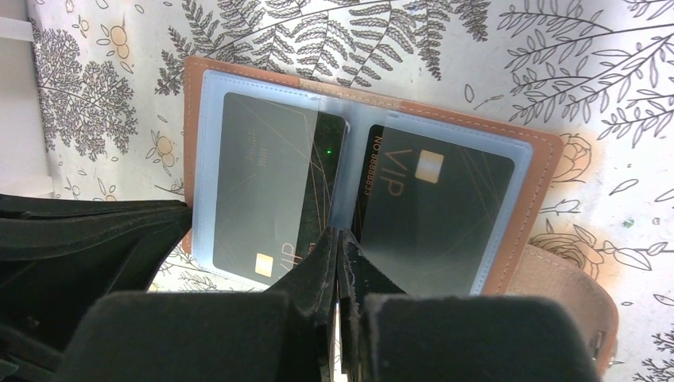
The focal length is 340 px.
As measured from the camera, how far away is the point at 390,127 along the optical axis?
0.129 m

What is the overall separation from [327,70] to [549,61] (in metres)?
0.081

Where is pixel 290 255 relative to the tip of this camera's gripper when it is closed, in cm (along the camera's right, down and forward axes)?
(-2.2, 1.0, 0.8)

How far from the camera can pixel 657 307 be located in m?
0.121

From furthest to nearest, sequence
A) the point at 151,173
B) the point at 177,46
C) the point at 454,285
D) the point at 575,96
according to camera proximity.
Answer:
the point at 151,173
the point at 177,46
the point at 454,285
the point at 575,96

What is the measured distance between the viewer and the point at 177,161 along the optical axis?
183 mm

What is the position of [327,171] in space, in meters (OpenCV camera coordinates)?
(-0.005, -0.010, 0.142)

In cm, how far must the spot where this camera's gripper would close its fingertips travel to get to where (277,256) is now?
3.2

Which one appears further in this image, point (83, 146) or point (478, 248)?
point (83, 146)

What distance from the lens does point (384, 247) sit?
14.1 cm

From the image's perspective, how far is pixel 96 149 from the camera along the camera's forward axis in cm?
20.2

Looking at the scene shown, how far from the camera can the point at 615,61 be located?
108 millimetres

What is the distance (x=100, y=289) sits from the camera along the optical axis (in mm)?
139

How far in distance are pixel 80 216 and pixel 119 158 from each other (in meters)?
0.083

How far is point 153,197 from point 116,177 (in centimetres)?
2.9

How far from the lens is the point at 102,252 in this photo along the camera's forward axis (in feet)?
0.437

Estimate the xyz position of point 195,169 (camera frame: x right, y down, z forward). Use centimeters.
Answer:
(-7.1, -1.2, 16.7)

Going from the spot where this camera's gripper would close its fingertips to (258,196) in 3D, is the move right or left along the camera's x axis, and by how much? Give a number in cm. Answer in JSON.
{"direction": "left", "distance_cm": 3.6}

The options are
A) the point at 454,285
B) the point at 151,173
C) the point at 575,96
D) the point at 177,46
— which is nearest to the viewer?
the point at 575,96

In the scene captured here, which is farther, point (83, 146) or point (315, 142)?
point (83, 146)

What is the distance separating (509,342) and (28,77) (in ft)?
0.905

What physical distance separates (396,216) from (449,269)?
0.030m

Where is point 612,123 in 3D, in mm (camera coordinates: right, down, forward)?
(90, -24, 113)

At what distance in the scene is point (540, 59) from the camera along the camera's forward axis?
11.5cm

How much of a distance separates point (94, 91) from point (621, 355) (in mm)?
279

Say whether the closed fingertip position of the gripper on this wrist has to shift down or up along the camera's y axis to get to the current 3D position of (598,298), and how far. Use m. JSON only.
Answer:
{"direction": "down", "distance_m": 0.018}

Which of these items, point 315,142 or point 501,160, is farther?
point 315,142
